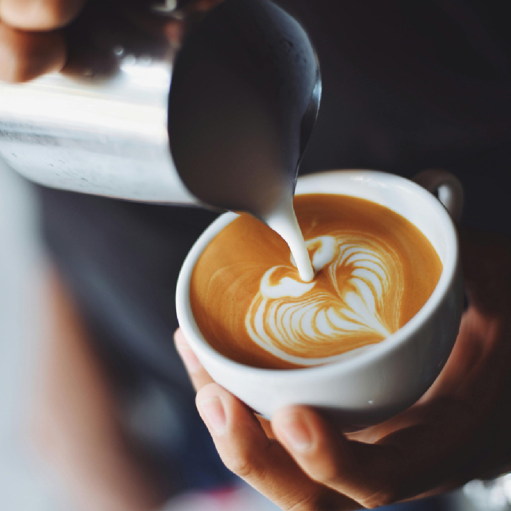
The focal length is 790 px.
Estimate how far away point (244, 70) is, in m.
0.26
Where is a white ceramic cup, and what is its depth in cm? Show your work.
Position in the image: (381, 362)
Endpoints: (258, 411), (460, 211)
Apparent size = sqrt((460 - 258)**2 + (411 - 211)**2) = 284 px
Actual size ~ 9.6 cm
Depth = focal length * actual size / apparent size = 790 * 9.6 / 284 = 26.7 cm
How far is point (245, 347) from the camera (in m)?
0.29
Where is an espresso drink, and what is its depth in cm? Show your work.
Position in the image: (319, 308)
Endpoints: (193, 312), (437, 255)
Apparent size = sqrt((437 - 193)**2 + (312 - 255)**2) = 251 px
Actual size ~ 9.5 cm
Depth = focal length * actual size / apparent size = 790 * 9.5 / 251 = 29.9 cm
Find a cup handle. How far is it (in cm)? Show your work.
Position in the image: (443, 189)
Endpoints: (425, 169), (462, 212)
Apparent size = sqrt((462 - 425)**2 + (212 - 169)**2) = 57 px
Actual size ~ 2.3 cm
Depth = focal length * actual size / apparent size = 790 * 2.3 / 57 = 31.9 cm
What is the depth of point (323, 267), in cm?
31.0
